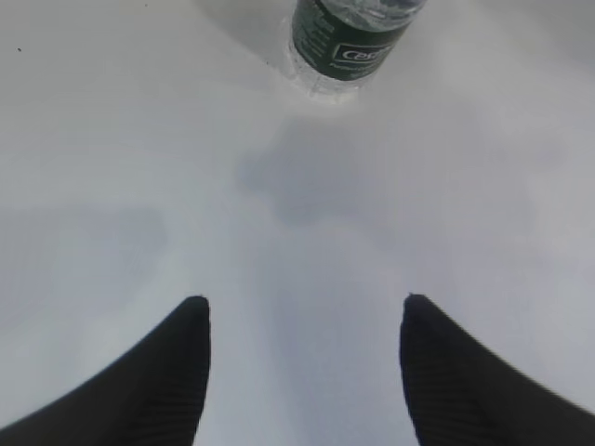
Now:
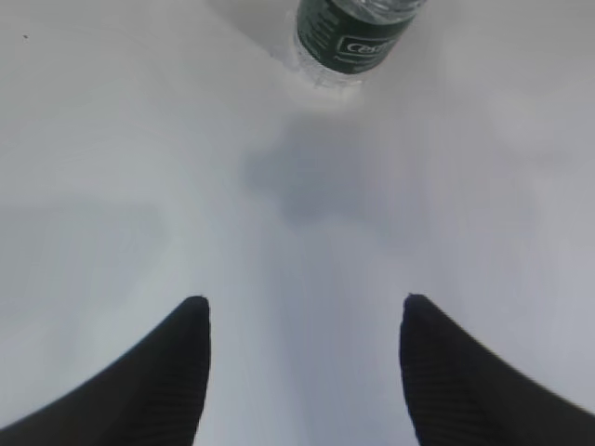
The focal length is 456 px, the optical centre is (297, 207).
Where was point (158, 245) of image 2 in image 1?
[154, 256]
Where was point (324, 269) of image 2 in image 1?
[323, 278]
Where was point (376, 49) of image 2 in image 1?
[373, 56]
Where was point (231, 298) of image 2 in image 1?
[229, 309]
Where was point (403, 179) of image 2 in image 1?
[402, 186]
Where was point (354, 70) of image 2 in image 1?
[351, 76]
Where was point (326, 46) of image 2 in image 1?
[322, 54]
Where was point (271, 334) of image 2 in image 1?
[270, 344]
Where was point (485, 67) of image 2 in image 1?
[482, 72]
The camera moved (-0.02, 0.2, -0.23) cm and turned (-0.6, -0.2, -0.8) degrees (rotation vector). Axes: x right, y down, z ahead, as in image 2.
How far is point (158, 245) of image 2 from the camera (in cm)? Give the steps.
In image 1: (154, 256)
Lens distortion: small
Corrected for the turn = (154, 256) rotated by (0.6, 0.2, 0.8) degrees = (155, 249)
Parallax in y = 249 - 245 = 4 px, too small to triangulate
Estimated depth ≈ 23.6 cm
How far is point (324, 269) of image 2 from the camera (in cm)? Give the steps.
In image 1: (323, 278)
Lens distortion: small
Corrected for the turn = (323, 278) rotated by (0.6, 0.2, 0.8) degrees = (324, 273)
Parallax in y = 273 - 269 = 4 px, too small to triangulate
Estimated depth ≈ 25.0 cm
